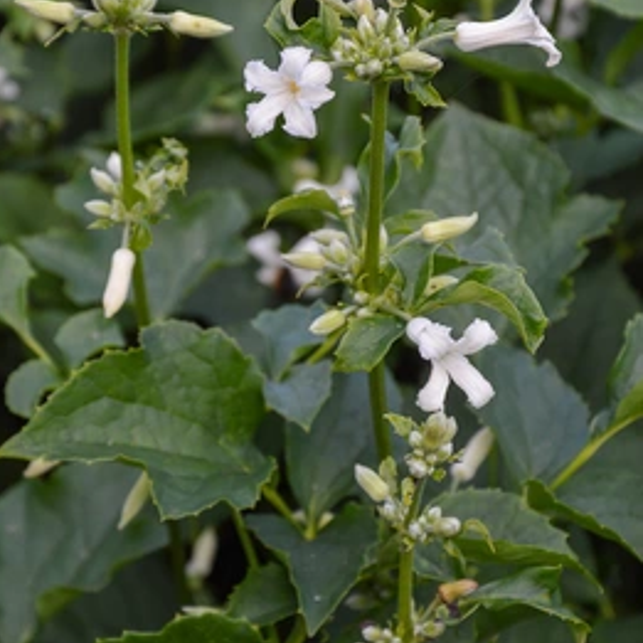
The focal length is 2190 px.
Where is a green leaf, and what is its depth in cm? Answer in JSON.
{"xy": [161, 420], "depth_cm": 49.4}
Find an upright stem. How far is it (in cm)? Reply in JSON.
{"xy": [375, 254], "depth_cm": 46.0}
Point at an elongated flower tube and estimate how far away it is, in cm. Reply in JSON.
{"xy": [511, 28], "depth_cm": 46.0}
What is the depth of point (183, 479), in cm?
48.7
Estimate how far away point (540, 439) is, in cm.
53.0
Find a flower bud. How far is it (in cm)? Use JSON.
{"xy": [119, 282], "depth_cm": 50.6}
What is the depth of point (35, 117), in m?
0.734
